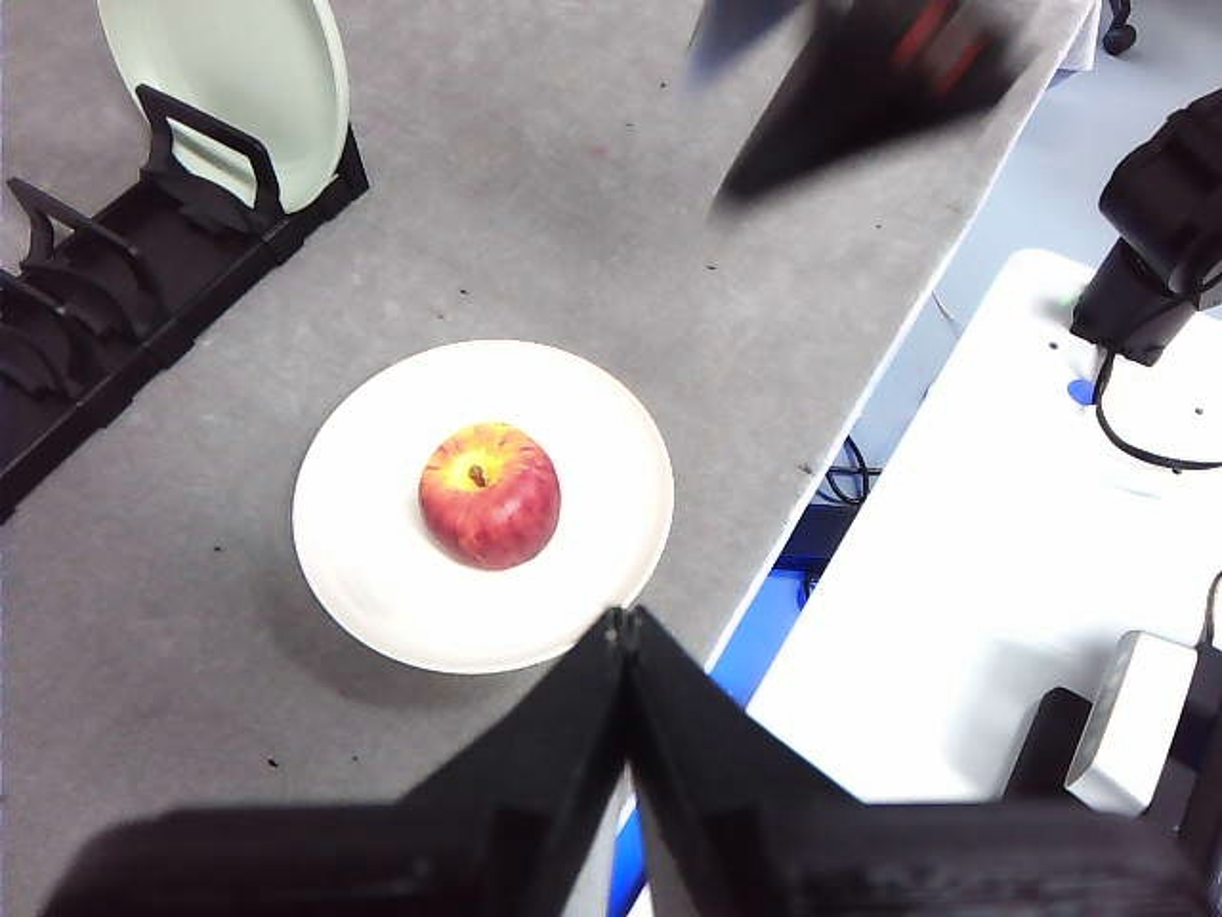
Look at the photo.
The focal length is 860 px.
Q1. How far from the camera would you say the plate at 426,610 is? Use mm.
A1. Maybe 447 mm.

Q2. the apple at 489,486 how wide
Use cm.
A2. About 7.6 cm.

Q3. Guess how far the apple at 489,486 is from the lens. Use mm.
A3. It's roughly 437 mm from the lens.

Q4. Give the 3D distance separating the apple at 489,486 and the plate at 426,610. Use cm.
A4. I get 7.3 cm.

